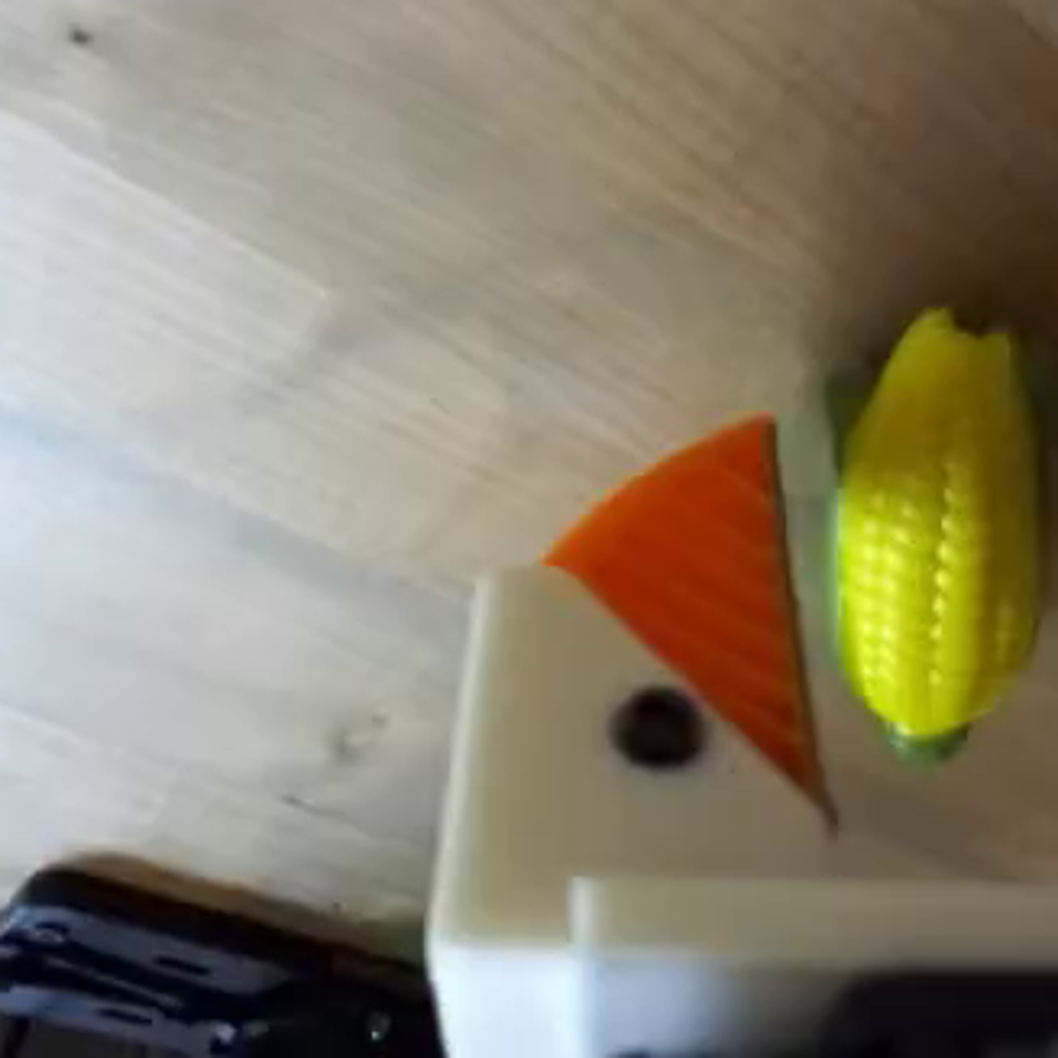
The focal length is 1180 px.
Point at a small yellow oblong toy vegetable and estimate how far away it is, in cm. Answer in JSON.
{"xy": [939, 444], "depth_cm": 17.5}
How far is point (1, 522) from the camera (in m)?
0.214
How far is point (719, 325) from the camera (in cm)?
19.0
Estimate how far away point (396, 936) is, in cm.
30.0
